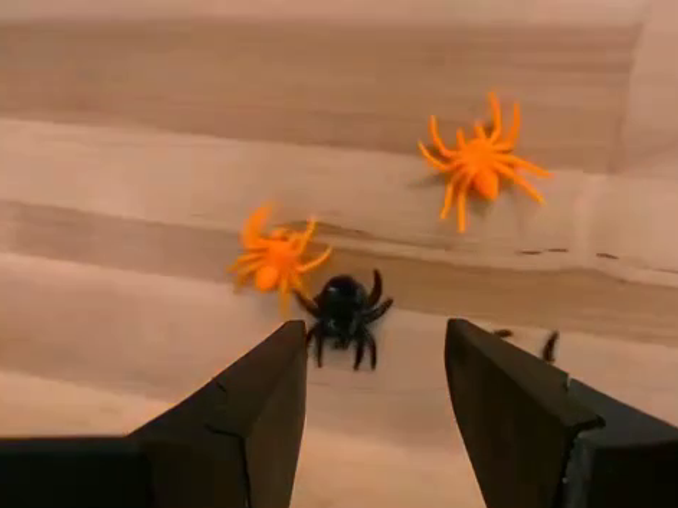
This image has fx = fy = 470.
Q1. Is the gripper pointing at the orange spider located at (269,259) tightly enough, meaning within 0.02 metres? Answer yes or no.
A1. no

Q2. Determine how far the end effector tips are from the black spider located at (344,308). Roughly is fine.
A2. 3 centimetres

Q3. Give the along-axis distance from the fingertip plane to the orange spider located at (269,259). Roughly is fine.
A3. 3 centimetres

